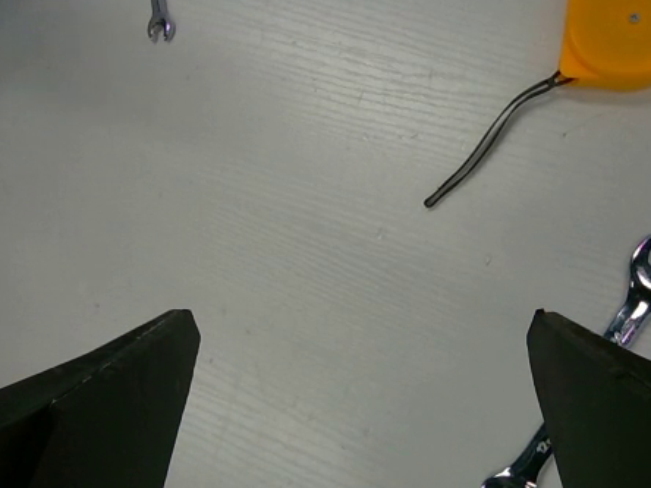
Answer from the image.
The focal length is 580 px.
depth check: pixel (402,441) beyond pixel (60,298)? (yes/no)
no
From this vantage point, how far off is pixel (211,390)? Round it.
approximately 0.31 m
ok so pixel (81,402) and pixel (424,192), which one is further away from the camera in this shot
pixel (424,192)
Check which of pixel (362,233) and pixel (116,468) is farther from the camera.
pixel (362,233)
